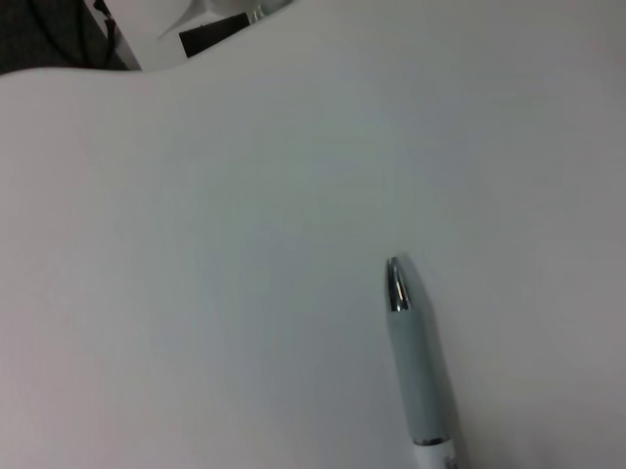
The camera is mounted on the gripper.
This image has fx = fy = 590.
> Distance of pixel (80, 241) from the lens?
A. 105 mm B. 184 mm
B. 184 mm
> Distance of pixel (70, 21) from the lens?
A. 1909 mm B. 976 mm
B. 976 mm
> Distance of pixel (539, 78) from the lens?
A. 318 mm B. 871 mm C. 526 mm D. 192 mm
D. 192 mm
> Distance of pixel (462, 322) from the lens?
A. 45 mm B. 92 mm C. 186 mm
C. 186 mm
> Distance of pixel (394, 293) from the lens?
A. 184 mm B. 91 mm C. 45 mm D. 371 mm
A. 184 mm
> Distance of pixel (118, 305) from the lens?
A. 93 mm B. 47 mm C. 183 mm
C. 183 mm
